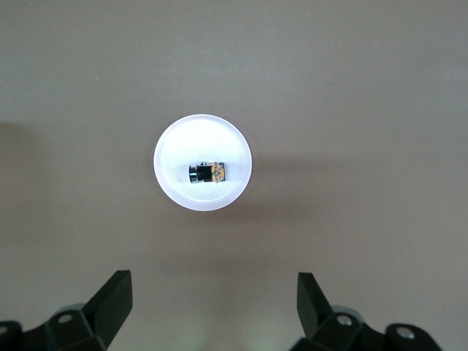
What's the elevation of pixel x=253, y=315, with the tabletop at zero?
around 0.0 centimeters
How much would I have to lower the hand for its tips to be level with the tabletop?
around 39.5 centimeters
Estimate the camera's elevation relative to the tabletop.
around 54.3 centimeters
